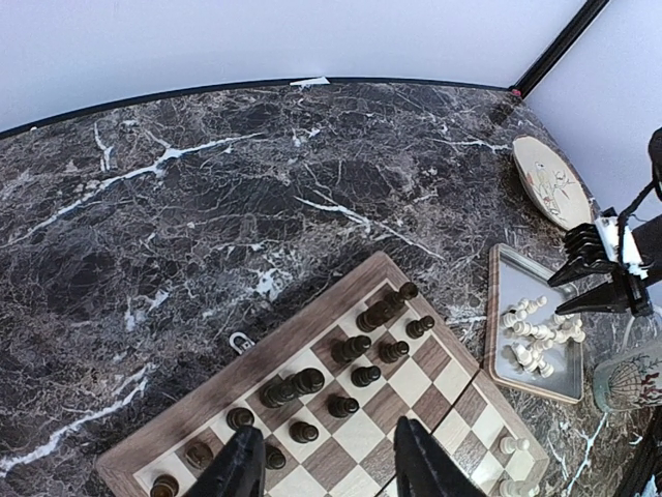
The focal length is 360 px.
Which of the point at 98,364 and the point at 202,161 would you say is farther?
the point at 202,161

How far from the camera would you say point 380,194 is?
382mm

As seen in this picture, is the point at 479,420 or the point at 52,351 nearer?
the point at 52,351

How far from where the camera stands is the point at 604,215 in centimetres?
26.5

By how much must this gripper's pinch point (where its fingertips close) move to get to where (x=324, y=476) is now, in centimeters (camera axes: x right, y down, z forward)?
(-0.1, 10.4, 12.0)

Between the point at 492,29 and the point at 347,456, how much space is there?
2.239 ft

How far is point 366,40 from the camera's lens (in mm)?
443

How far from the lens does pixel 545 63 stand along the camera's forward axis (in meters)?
0.640

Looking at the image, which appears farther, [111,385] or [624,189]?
[624,189]

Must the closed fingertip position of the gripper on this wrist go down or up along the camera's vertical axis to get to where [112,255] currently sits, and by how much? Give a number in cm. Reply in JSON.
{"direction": "up", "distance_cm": 4.9}

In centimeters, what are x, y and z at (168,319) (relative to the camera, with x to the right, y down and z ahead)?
(-11.9, 5.4, 25.4)

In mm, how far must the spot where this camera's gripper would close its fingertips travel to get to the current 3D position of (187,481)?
161

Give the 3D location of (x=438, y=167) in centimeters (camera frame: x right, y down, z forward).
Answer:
(15.1, -10.7, 43.9)

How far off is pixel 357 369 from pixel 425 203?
0.224 meters

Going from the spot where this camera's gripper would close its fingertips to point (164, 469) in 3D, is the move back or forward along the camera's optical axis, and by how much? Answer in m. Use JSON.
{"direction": "forward", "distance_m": 0.092}

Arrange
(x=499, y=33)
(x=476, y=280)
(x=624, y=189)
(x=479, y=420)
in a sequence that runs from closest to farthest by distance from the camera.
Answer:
(x=479, y=420) → (x=476, y=280) → (x=499, y=33) → (x=624, y=189)

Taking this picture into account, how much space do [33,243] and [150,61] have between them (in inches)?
9.06

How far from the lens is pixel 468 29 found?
0.490 m

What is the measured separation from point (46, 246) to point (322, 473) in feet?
0.937

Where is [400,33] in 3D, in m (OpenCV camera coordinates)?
(0.117, -0.320, 0.452)

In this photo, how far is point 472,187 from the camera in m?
0.443

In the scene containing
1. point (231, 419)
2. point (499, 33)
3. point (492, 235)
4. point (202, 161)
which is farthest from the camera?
point (499, 33)

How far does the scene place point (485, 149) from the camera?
50.4 cm

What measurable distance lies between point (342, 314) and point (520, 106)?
26.56 inches

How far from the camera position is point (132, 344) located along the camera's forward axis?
0.236 metres

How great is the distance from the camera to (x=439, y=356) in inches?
11.17

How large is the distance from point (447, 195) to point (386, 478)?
12.82 inches
